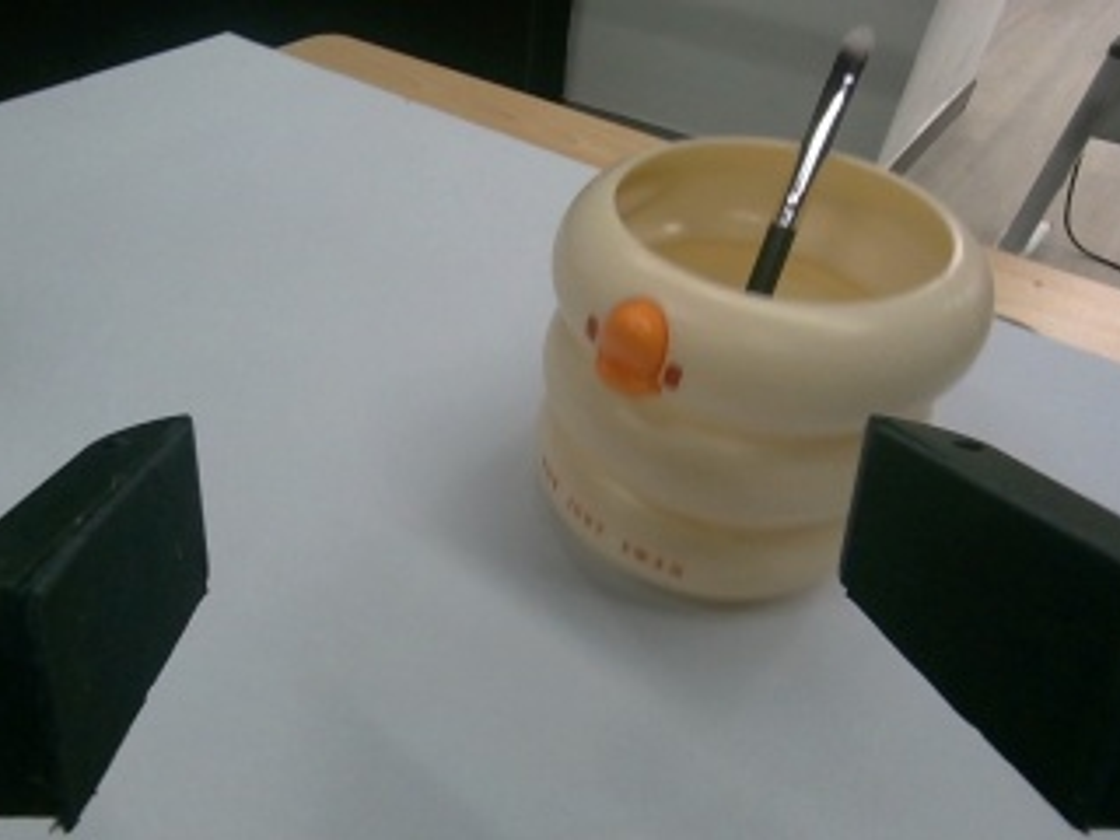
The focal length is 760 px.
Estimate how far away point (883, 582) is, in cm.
9.0
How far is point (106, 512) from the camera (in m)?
0.072
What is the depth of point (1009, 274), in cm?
37.0
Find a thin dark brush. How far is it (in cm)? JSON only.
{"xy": [803, 159], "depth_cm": 18.3}
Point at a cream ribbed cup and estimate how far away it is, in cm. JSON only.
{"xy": [750, 372], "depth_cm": 15.9}
